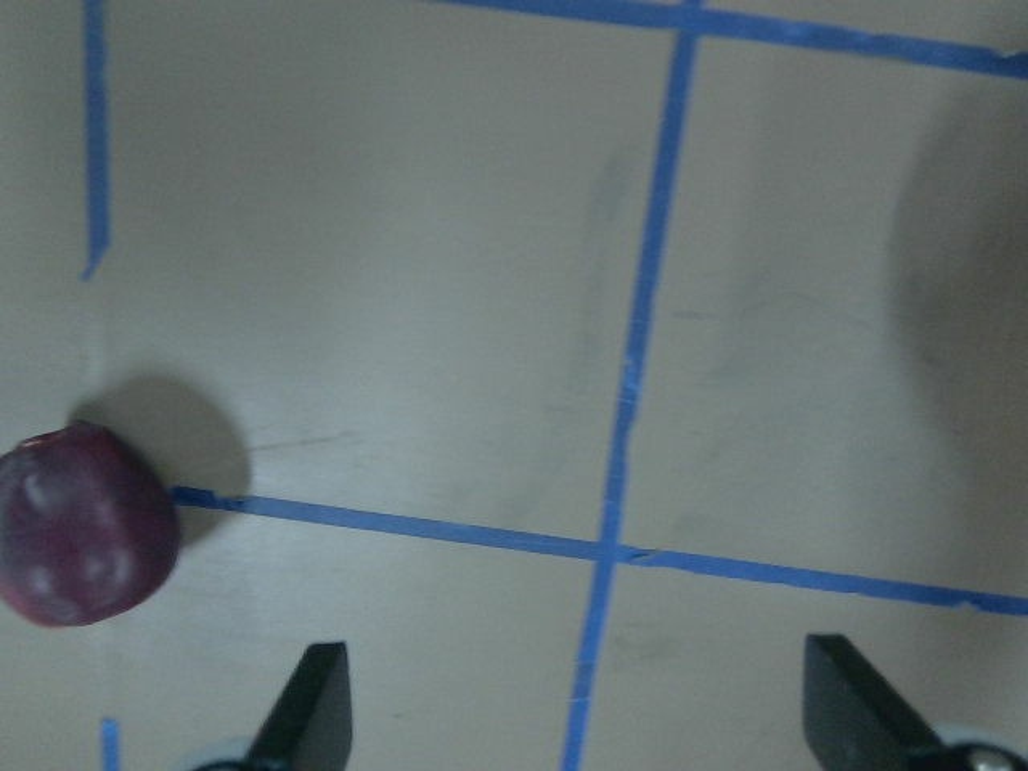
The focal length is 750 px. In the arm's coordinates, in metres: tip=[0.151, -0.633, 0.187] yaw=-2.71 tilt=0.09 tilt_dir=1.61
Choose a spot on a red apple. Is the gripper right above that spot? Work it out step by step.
Red apple: at (90, 534)
Spot straight below the gripper: (557, 433)
Offset right in the picture ≈ -0.188 m
Offset up in the picture ≈ -0.023 m
Picture right, in the arm's axes = (cos(yaw), sin(yaw)) = (cos(-2.71), sin(-2.71)) = (-0.908, -0.418)
Picture up, in the arm's axes = (-sin(yaw), cos(yaw)) = (0.418, -0.908)
Move = offset right × picture right + offset up × picture up = -0.188 × (-0.908, -0.418) + (-0.023) × (0.418, -0.908) = (0.161, 0.099) m
New position = tip + move = (0.151, -0.633) + (0.161, 0.099) = (0.312, -0.534) m
Distance to move = √(0.161² + 0.099²) = 0.189 m
Lined up (within 0.02 m)? 0.189 ≥ 0.02, so no
